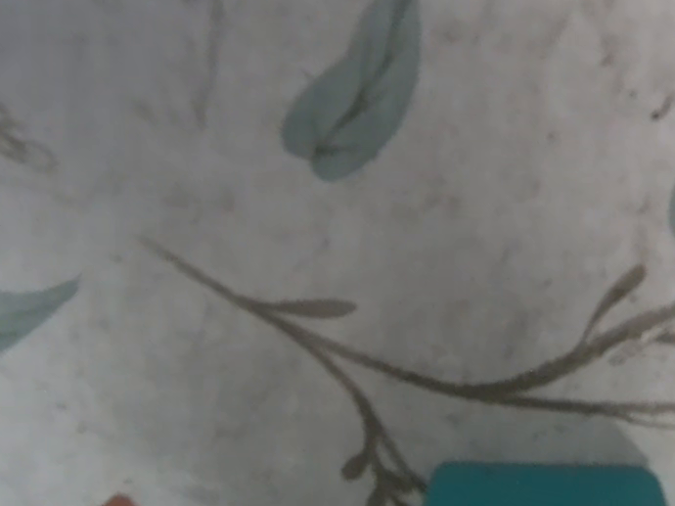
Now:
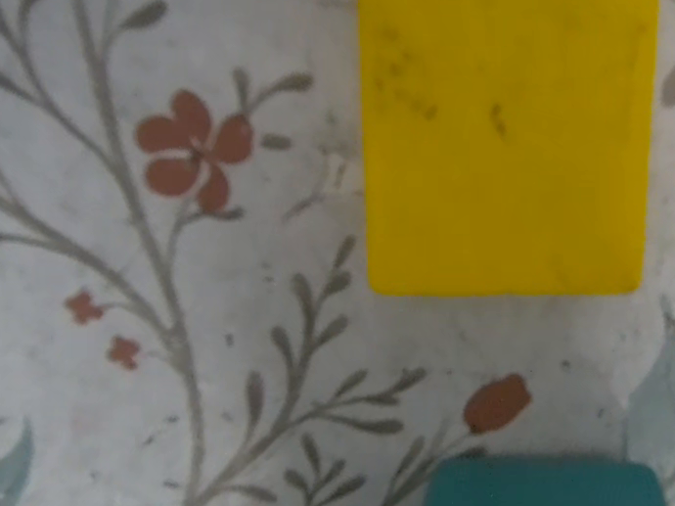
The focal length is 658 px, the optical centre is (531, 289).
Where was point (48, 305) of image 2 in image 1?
out of view
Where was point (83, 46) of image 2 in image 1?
out of view
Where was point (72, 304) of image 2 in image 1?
out of view
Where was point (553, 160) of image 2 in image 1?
out of view
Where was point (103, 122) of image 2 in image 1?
out of view
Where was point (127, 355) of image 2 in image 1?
out of view
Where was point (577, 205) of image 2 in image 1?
out of view
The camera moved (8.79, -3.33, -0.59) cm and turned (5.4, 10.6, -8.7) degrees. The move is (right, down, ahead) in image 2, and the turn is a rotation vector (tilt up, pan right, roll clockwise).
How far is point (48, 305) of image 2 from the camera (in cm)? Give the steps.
Match in image 1: out of view, so can't triangulate
Depth by eye ≈ 7.7 cm
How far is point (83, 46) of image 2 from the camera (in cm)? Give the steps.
Match in image 1: out of view, so can't triangulate
Depth by eye ≈ 7.1 cm
